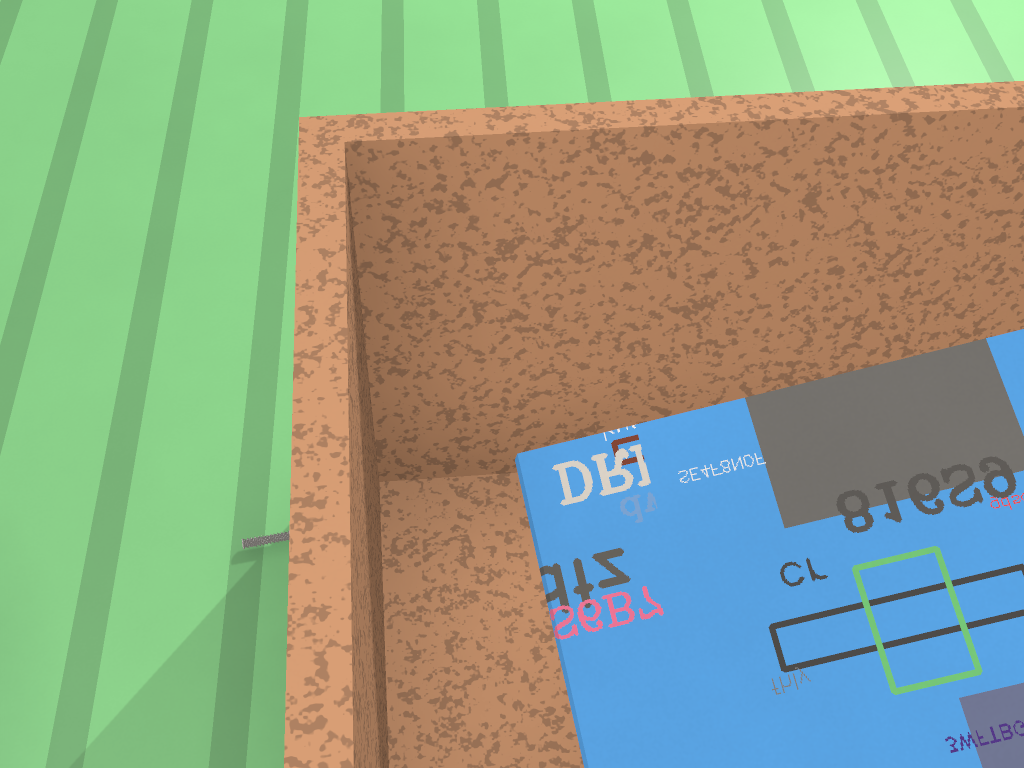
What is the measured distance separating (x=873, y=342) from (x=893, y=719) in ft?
0.480

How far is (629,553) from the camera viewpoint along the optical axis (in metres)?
0.256

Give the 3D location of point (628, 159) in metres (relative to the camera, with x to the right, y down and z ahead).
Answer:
(0.026, -0.051, 0.313)

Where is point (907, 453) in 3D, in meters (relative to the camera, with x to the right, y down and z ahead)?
(0.073, 0.013, 0.256)

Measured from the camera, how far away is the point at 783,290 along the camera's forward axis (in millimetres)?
348

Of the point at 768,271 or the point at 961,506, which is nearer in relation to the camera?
the point at 961,506

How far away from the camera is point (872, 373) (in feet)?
0.862

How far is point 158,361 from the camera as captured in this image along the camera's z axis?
424mm

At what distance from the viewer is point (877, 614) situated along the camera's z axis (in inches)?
9.67

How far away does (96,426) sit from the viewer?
1.329 feet

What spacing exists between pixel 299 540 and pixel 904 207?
179 mm

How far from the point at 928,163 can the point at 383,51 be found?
275 millimetres

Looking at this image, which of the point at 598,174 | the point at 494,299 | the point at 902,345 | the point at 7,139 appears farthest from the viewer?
the point at 7,139

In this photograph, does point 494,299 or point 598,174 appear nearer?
point 598,174

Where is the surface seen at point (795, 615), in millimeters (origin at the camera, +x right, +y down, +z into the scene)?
(51, 41, 248)

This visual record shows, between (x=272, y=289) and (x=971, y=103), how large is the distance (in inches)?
8.95

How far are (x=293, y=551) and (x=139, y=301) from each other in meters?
0.238

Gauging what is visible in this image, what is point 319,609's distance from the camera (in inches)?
8.60

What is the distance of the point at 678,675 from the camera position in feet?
0.808

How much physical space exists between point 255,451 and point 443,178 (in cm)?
12.4

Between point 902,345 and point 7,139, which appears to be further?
point 7,139

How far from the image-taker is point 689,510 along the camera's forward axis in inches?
10.13

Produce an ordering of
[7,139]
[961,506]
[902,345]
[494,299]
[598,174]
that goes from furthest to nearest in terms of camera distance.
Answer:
1. [7,139]
2. [902,345]
3. [494,299]
4. [598,174]
5. [961,506]
